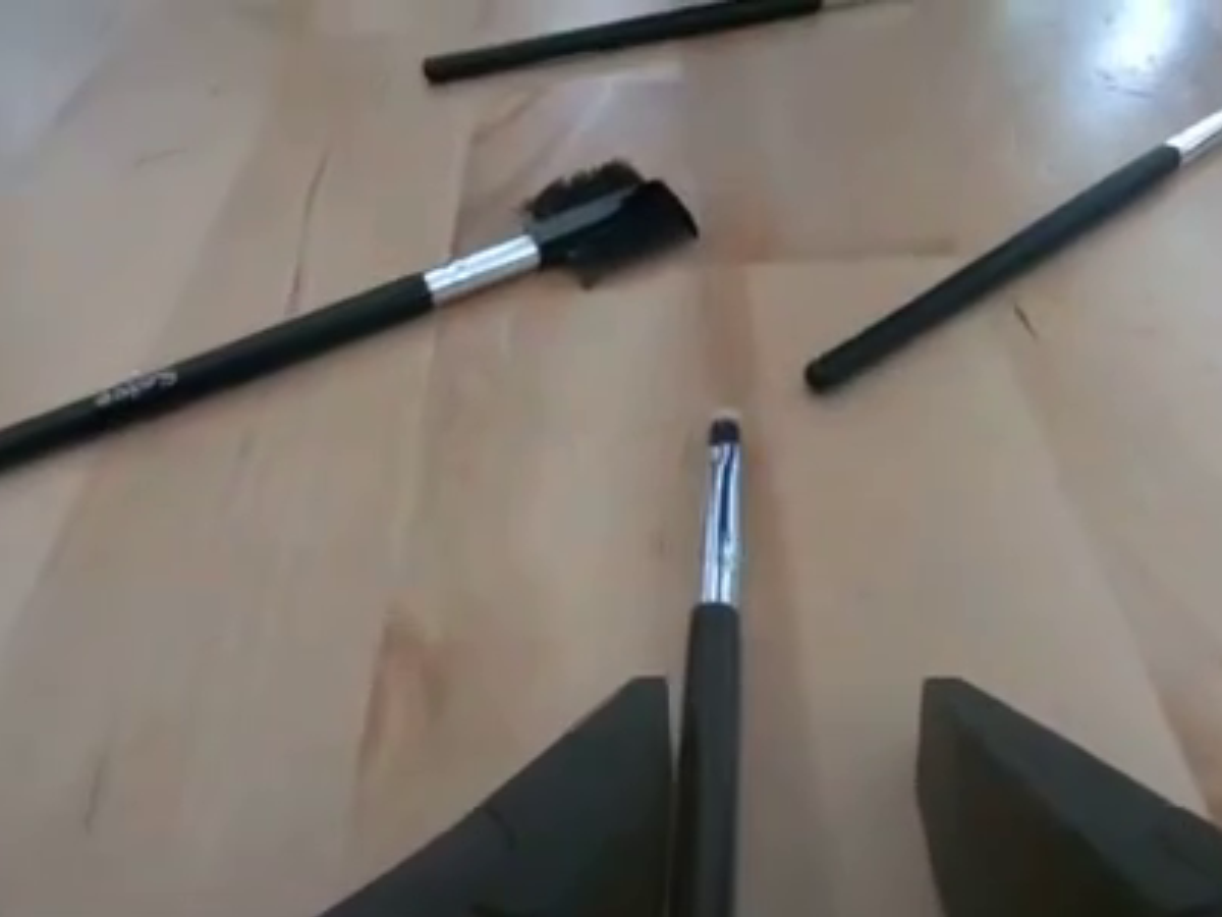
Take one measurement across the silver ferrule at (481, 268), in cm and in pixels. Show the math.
Actual span ≈ 1.7 cm
Opposite edges: (428, 288), (537, 249)
Span in the image = √((537 − 428)² + (288 − 249)²) = 116 px
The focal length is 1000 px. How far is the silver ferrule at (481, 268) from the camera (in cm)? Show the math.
Depth = focal length × actual span / span in the image = 1000 × 1.7 / 116 = 14.7 cm
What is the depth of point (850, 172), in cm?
16.4
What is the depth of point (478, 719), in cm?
10.4
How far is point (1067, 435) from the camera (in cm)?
12.6
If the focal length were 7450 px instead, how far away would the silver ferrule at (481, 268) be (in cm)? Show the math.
Depth = focal length × actual span / span in the image = 7450 × 1.7 / 116 = 109.2 cm
